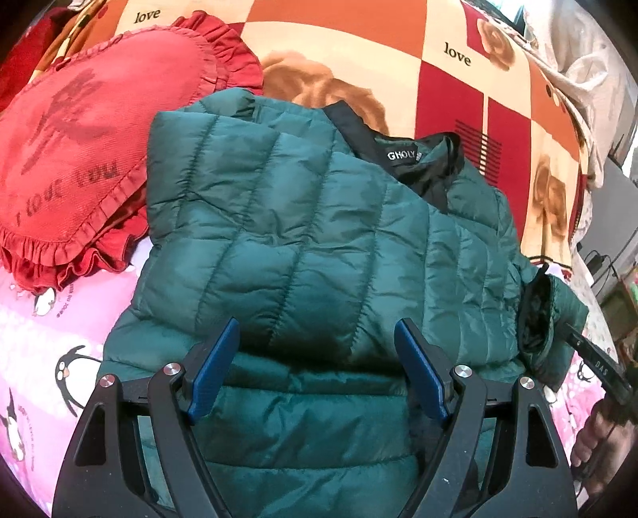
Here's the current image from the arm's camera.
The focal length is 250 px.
Judging by depth only, is the green puffer jacket at (319, 247) nearer to the viewer than the spot at (293, 335)? (yes/no) No
For the spot at (138, 334) and the spot at (208, 154), which is farther from the camera? spot at (208, 154)
Give the depth of the spot at (185, 428) relative to the camera. I need it in cm. A rough figure will do. Digits only. 5
What's the range from the camera to the spot at (326, 326)? I need it in cm. A rough figure will do. Digits only. 15
When you look at this picture and think about how far things are from the camera, which would you say is nearer, the spot at (365, 346) or the spot at (442, 94)? spot at (365, 346)
Estimate the real-world distance between the spot at (365, 346) and the green puffer jacket at (319, 247). I need it in cm. A rough figure will do. Digits only. 7
How far is the spot at (185, 428) from the spot at (138, 334)? I need it in cm. A rough figure will do. Digits only. 11
